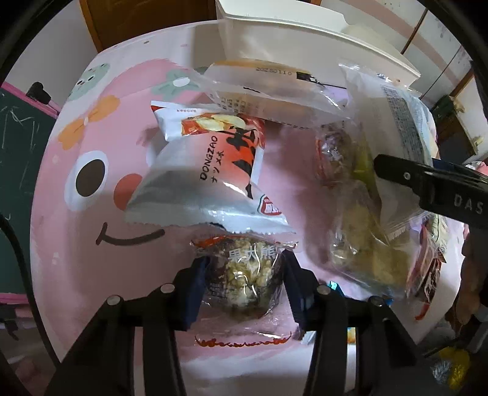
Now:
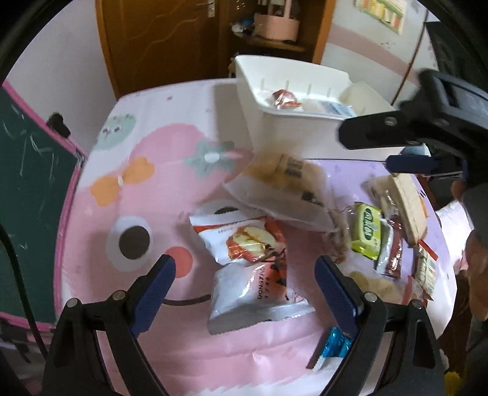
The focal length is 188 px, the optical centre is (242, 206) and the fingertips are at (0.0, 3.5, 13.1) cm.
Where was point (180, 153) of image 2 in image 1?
[148, 84]
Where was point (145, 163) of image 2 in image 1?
[112, 99]
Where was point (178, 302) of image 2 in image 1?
[126, 241]
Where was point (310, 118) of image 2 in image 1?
[290, 27]
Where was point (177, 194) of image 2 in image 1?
[139, 120]
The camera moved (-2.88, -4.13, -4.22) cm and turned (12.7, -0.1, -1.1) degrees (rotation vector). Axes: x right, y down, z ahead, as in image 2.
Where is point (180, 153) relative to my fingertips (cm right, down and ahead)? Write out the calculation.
Match in image 1: (148, 84)
Lens distortion: too large to triangulate
Depth ≈ 25.6 cm
Right of the camera ≈ -9.2 cm
Down from the camera ≈ -7.7 cm
From the fingertips = (right, down, depth) - fingertips = (-9.2, -7.7, 25.6) - (0.0, 3.5, 13.1) = (-9.2, -11.2, 12.5) cm
Between the fingers? no
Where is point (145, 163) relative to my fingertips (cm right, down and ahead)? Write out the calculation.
Match in image 1: (112, 99)
Lens distortion: too large to triangulate
Depth ≈ 24.6 cm
Right of the camera ≈ -14.3 cm
Down from the camera ≈ -6.4 cm
From the fingertips = (right, down, depth) - fingertips = (-14.3, -6.4, 24.6) - (0.0, 3.5, 13.1) = (-14.3, -9.9, 11.5) cm
Between the fingers? no
